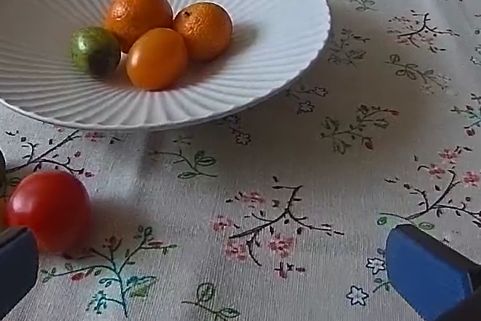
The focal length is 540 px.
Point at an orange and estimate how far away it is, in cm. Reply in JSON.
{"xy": [157, 60], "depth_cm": 29.1}
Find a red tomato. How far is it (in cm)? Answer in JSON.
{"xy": [52, 202], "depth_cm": 21.5}
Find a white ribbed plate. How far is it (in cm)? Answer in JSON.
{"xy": [19, 31], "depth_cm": 31.4}
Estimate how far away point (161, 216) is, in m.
0.238
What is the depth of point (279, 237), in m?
0.231
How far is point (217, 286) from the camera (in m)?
0.211
